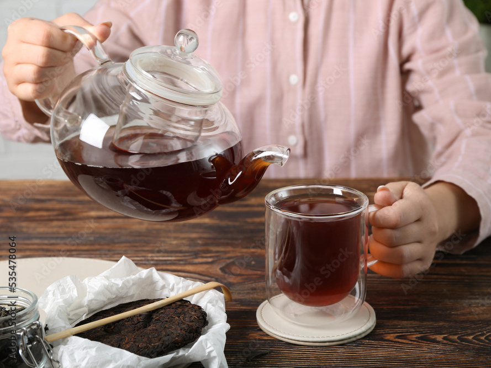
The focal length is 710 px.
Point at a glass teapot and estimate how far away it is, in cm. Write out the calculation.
Pixel: (153, 134)
Opposite edges: (36, 101), (257, 182)
Span in the image = √((257 - 36)² + (182 - 101)²) = 235 px
True span ≈ 19.4 cm
Distance from the camera = focal length × true span / span in the image = 710 × 19.4 / 235 = 58.6 cm
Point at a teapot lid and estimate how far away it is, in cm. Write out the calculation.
Pixel: (175, 72)
Opposite edges: (128, 58), (221, 86)
Span in the image = √((221 - 128)² + (86 - 58)²) = 97 px
True span ≈ 8.0 cm
Distance from the camera = focal length × true span / span in the image = 710 × 8.0 / 97 = 58.6 cm
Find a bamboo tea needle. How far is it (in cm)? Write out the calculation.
Pixel: (140, 311)
Opposite edges: (44, 337), (225, 286)
Span in the image = √((225 - 44)² + (337 - 286)²) = 188 px
True span ≈ 14.6 cm
Distance from the camera = focal length × true span / span in the image = 710 × 14.6 / 188 = 55.1 cm
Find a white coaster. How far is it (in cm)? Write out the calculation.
Pixel: (316, 332)
Opposite edges: (259, 325), (373, 329)
Span in the image = √((373 - 259)² + (329 - 325)²) = 114 px
True span ≈ 9.3 cm
Distance from the camera = focal length × true span / span in the image = 710 × 9.3 / 114 = 57.9 cm
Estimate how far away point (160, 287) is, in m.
0.610
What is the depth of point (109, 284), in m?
0.588
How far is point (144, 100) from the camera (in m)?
0.572
